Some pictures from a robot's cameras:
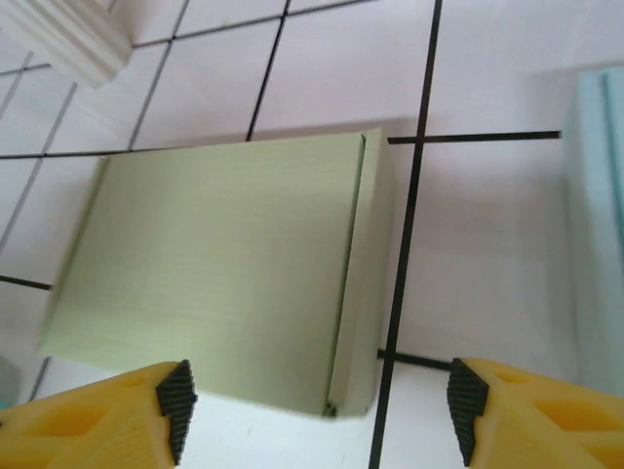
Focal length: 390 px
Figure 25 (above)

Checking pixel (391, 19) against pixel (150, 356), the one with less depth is pixel (150, 356).
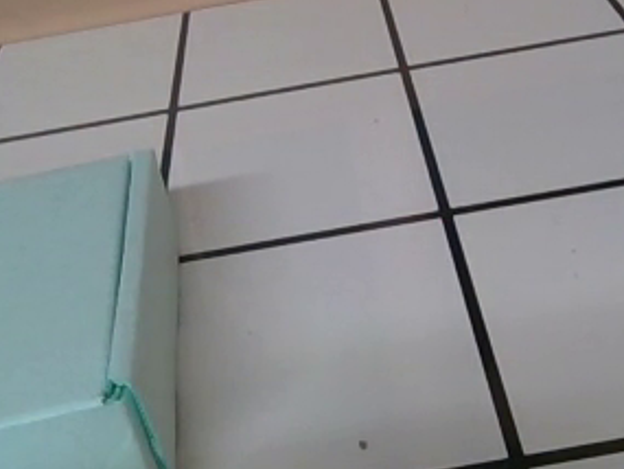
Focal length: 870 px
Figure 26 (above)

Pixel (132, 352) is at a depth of 20.5 cm.
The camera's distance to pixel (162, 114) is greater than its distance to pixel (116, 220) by 12.5 cm.
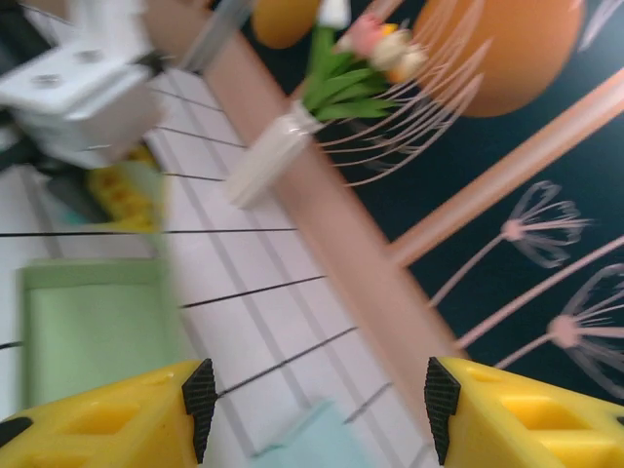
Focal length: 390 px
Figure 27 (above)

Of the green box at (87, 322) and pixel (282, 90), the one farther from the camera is pixel (282, 90).
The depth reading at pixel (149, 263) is 39.3 cm.
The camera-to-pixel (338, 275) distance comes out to 67.9 cm.
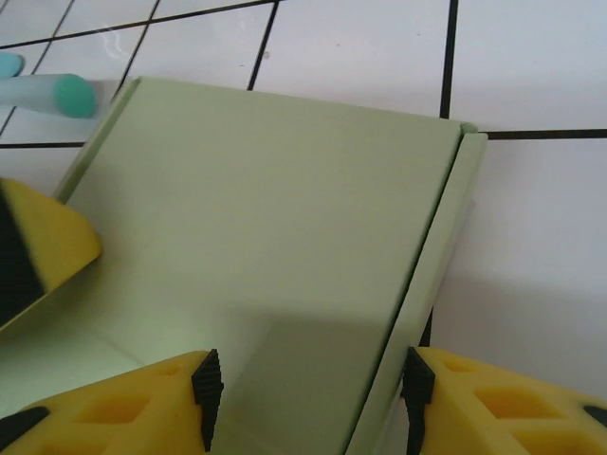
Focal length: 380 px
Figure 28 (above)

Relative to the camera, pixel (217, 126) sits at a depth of 14.0 cm.
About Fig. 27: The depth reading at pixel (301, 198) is 72.7 cm.
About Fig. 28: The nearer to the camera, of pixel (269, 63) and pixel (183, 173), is pixel (183, 173).
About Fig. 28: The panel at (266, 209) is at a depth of 11.7 cm.
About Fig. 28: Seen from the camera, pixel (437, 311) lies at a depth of 12.9 cm.
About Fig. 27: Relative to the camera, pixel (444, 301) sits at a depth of 59.3 cm.
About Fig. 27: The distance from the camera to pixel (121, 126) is 15.3 cm.
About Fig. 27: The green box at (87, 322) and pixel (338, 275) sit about 42.5 cm from each other.
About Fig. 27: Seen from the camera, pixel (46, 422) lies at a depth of 6.3 cm.
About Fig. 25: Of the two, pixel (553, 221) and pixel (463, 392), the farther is pixel (553, 221).
